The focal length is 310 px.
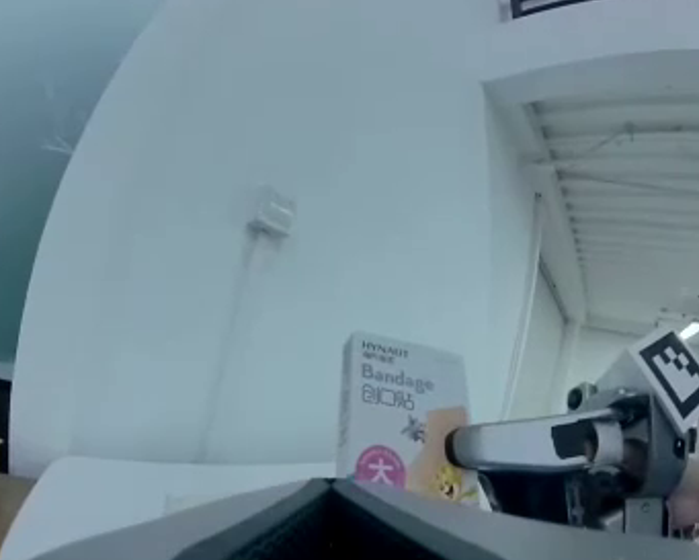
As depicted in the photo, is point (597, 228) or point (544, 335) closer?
point (597, 228)

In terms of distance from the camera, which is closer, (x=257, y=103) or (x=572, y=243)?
(x=257, y=103)

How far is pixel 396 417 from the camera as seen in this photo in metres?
0.171

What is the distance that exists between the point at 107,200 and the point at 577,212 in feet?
10.882

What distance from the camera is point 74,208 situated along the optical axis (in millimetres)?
359

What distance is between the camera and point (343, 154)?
75.4 cm

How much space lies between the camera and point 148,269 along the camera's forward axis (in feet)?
1.485

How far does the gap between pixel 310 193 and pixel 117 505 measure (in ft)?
2.194

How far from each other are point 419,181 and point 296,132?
47.5 centimetres

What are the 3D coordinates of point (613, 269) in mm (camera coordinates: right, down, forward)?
(3179, -222, 3148)

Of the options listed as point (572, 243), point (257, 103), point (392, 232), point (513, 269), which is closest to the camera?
point (257, 103)

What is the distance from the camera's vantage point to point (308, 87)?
0.672 m

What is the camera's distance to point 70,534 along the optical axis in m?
0.186

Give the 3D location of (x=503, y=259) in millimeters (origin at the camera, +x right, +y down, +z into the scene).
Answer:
(837, -126, 1616)

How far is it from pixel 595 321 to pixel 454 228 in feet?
16.881

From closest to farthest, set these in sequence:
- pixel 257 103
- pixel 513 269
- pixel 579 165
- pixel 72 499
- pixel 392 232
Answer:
1. pixel 72 499
2. pixel 257 103
3. pixel 392 232
4. pixel 513 269
5. pixel 579 165

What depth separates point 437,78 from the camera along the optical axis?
108.4 centimetres

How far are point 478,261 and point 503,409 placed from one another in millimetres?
1108

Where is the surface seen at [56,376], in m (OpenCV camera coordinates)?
(-0.435, 0.128, 0.331)

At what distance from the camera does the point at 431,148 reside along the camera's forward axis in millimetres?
1048

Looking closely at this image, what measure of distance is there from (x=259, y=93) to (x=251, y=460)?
2.550ft

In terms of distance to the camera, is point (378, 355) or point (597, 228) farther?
point (597, 228)

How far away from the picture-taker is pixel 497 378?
1.673 meters
